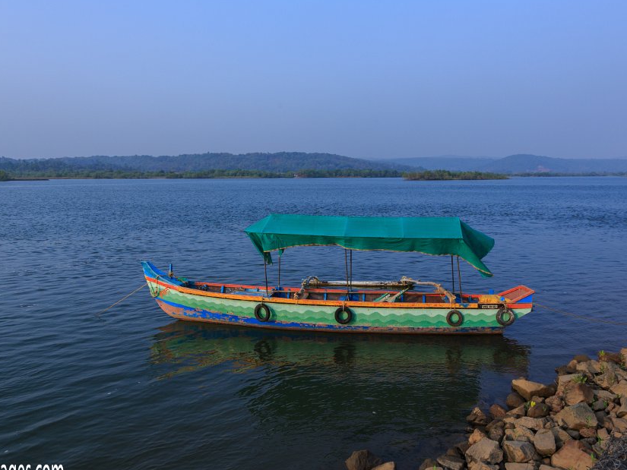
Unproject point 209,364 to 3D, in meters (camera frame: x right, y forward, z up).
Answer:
(-3.17, 13.92, -3.97)

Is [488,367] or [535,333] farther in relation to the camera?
[535,333]

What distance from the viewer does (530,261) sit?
28.3m

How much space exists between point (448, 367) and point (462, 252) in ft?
12.8

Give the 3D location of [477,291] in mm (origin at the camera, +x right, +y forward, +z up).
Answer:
(7675, 21498, -2642)

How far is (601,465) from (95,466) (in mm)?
9210

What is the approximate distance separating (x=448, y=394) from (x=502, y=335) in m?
5.21

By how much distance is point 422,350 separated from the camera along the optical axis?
1515cm

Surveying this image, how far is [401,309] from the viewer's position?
50.7 feet

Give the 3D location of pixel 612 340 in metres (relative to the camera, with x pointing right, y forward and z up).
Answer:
(10.20, 15.64, -3.61)

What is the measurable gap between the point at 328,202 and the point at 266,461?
67.9m

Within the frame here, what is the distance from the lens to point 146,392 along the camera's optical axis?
39.6ft

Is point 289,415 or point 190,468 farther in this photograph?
point 289,415

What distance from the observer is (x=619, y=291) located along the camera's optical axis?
21415mm

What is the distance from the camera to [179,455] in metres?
9.51

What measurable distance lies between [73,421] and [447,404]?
359 inches

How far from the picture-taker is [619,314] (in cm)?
1821

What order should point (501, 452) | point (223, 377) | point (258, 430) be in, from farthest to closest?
point (223, 377), point (258, 430), point (501, 452)

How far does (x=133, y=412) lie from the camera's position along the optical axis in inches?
438

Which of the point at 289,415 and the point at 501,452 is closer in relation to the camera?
the point at 501,452

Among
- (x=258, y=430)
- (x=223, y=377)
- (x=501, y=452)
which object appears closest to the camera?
(x=501, y=452)

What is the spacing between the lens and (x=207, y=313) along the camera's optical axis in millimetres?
16725

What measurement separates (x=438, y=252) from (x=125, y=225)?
35.9 meters
